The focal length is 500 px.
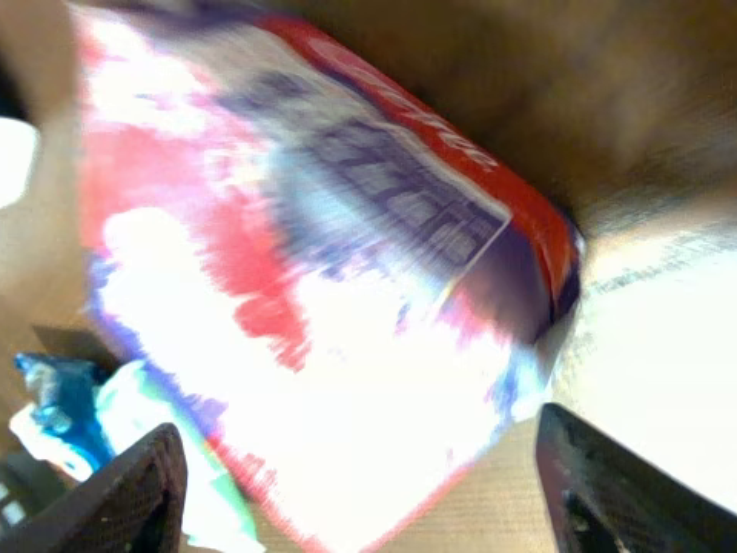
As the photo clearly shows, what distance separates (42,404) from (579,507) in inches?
13.39

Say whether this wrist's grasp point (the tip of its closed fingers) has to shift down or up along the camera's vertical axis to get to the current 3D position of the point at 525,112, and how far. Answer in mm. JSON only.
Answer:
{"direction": "up", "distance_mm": 73}

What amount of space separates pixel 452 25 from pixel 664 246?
7.1cm

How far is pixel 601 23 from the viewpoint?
0.341ft

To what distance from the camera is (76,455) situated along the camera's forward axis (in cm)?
29.8

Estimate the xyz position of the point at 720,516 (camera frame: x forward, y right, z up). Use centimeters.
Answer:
(5.8, 4.0, -2.7)

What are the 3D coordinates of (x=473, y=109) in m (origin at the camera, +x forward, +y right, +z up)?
(0.125, 0.026, 0.042)

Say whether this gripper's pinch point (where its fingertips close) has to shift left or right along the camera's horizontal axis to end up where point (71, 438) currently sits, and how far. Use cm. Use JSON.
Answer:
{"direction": "left", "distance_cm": 17.9}

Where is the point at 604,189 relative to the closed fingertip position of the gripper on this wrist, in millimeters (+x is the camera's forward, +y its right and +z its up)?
(23, 59, 55)

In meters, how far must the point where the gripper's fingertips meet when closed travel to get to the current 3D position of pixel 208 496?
0.216

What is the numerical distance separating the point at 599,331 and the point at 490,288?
4.6cm

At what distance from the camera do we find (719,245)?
110 millimetres

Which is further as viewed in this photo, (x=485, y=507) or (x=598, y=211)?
(x=485, y=507)

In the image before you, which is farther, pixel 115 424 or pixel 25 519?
pixel 25 519

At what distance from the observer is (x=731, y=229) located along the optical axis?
107 millimetres

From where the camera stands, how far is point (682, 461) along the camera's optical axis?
13.5cm

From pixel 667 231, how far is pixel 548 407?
0.173 feet

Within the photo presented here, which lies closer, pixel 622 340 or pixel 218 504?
pixel 622 340

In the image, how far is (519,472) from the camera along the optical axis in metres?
0.168

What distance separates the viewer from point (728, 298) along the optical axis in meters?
0.113

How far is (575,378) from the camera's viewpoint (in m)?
0.142

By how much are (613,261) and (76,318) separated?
0.330m

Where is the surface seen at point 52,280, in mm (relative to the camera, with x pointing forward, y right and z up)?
(324, -212, -3)

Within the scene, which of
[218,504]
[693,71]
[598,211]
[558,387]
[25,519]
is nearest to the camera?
[693,71]

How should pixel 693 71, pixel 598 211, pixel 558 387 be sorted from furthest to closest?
pixel 558 387
pixel 598 211
pixel 693 71

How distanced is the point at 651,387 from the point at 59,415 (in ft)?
1.059

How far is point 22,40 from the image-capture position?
0.732 ft
